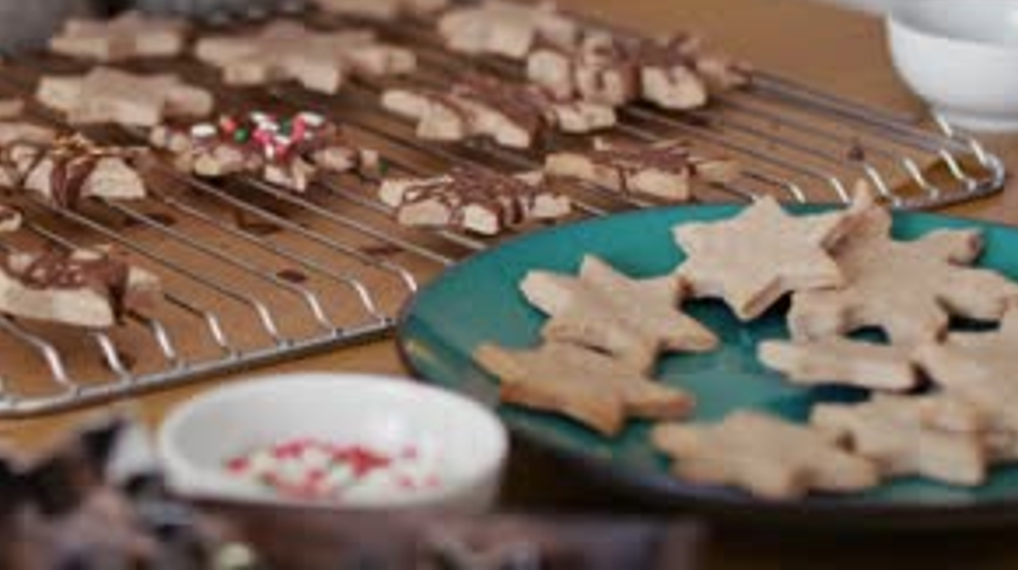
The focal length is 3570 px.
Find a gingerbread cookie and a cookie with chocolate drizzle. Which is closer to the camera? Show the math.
Gingerbread cookie: at (904, 285), depth ≈ 112.4 cm
Cookie with chocolate drizzle: at (264, 148), depth ≈ 128.3 cm
Comparison: 112.4 < 128.3
Closer: gingerbread cookie
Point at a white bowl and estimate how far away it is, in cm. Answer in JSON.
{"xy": [337, 421], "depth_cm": 99.9}
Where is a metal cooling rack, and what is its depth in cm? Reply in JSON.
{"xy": [250, 229], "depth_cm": 123.8}
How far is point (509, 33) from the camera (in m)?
1.450
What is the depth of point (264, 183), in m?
1.280
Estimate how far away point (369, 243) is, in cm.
122.4
